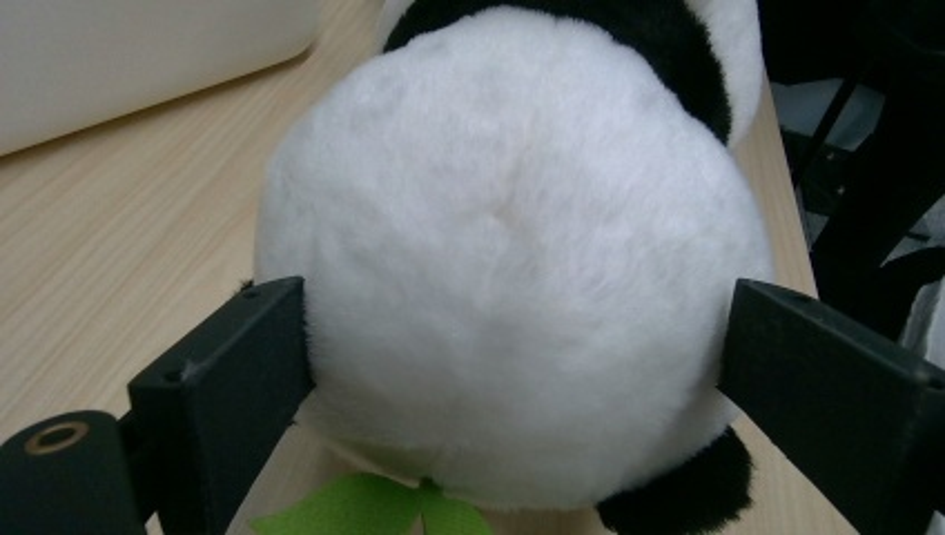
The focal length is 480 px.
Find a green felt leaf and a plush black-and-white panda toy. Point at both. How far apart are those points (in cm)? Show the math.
Green felt leaf: at (373, 495), depth ≈ 13.0 cm
Plush black-and-white panda toy: at (509, 217), depth ≈ 7.6 cm
Gap in the image plane ≈ 7.7 cm
Depth gap = 13.0 - 7.6 = 5.4 cm
Straight-line distance = √(gap in the image plane² + depth gap²) = √(7.7² + 5.4²) = 9.4 cm
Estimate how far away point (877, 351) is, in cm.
6.0
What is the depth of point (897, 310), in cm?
31.8
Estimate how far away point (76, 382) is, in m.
0.167
